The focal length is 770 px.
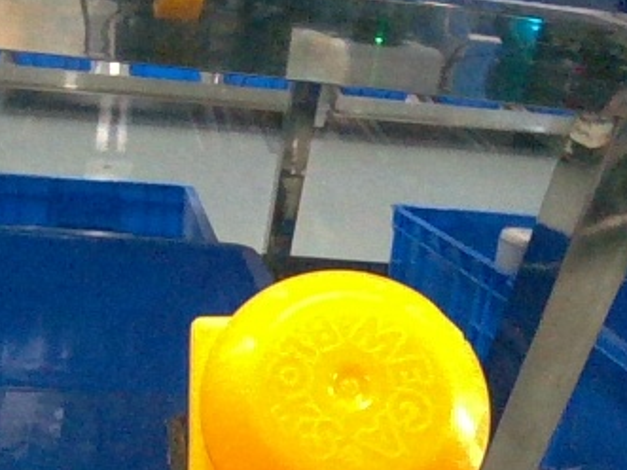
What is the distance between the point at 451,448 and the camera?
67 millimetres

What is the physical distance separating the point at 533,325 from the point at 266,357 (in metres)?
0.37

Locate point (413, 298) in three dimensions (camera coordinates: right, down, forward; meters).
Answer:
(0.009, 0.006, 0.074)

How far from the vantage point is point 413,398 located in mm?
68

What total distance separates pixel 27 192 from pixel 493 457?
904 millimetres

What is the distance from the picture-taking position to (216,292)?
30.14 inches

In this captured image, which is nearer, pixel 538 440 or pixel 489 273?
pixel 538 440

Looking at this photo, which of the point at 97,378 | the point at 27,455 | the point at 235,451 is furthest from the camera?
the point at 97,378

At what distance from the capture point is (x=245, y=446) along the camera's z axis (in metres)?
0.07

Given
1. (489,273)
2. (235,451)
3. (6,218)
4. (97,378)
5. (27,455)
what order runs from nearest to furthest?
(235,451) → (27,455) → (97,378) → (489,273) → (6,218)

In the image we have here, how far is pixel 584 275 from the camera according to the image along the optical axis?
405mm

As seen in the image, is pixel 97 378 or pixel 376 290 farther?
pixel 97 378

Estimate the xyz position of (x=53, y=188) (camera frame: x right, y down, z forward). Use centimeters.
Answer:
(-39.7, -7.2, 115.1)

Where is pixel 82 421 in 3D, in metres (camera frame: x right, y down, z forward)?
(-0.221, 0.178, 0.697)

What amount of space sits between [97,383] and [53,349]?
0.185 ft

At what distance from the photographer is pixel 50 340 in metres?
0.74

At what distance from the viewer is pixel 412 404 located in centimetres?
6.8

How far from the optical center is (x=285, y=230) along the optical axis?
120.3cm

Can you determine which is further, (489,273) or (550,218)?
(489,273)

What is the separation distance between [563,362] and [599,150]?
4.57 inches

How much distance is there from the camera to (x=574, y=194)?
39.7 cm
